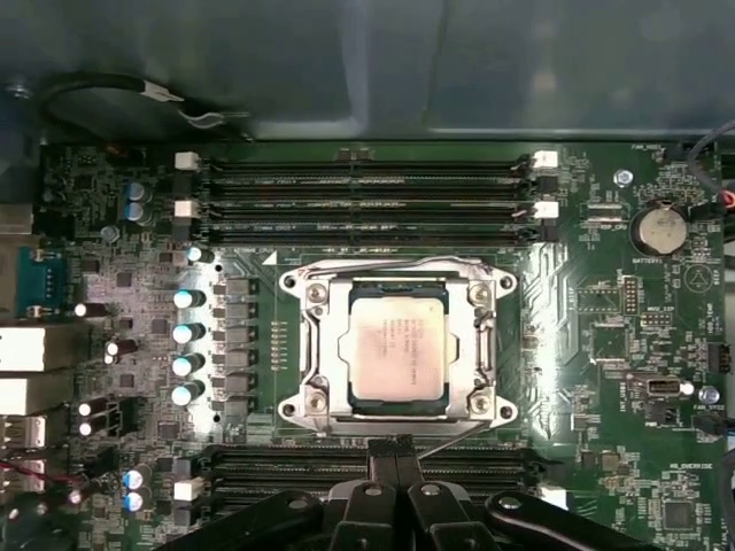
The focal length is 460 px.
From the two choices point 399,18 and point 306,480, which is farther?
point 306,480

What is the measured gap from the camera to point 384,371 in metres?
0.190

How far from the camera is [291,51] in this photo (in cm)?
13.7

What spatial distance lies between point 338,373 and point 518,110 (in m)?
0.127

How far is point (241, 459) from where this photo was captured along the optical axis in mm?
195

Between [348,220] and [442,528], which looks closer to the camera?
[442,528]

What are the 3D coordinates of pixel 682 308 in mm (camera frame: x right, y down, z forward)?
(139, 12, 197)

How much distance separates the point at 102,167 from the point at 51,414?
11.0cm

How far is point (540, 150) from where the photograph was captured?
199 mm

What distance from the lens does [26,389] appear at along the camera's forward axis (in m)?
0.174

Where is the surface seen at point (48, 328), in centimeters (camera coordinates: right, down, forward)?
(-12.3, 1.9, 17.5)

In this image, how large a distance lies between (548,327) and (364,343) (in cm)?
8.0

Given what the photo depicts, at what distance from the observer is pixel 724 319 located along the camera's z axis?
197 millimetres

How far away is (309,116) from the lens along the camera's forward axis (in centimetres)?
19.0

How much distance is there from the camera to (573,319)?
198mm

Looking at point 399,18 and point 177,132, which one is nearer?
point 399,18

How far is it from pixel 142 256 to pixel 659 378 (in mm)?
225

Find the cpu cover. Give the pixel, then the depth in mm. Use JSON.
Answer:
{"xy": [327, 357], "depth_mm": 193}
